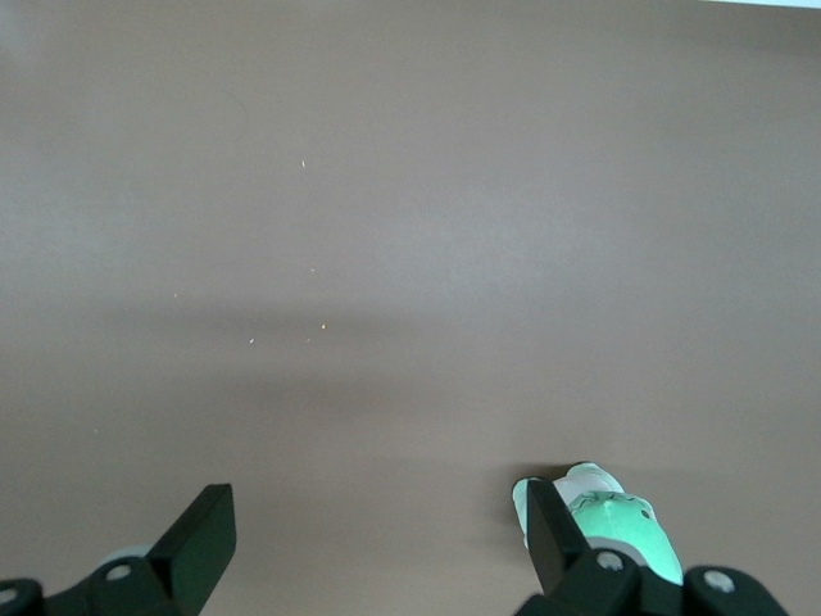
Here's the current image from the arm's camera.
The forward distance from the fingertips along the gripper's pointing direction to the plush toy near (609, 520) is 22.0 cm.
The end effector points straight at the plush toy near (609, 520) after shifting 17.2 cm right and 13.8 cm down.
